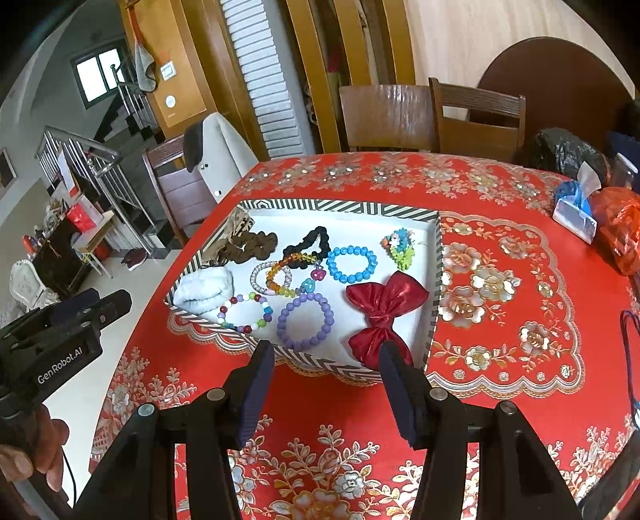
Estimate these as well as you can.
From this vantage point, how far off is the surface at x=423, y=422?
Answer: 6.6cm
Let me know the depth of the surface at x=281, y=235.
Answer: 37.2cm
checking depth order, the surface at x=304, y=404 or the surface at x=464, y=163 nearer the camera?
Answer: the surface at x=304, y=404
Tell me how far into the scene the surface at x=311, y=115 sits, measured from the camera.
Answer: 99.1cm
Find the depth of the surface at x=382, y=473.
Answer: 16.1cm
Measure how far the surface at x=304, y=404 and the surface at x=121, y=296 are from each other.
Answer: 18.6cm
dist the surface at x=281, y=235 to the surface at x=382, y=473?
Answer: 33.8cm
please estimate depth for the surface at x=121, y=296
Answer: 13.7cm
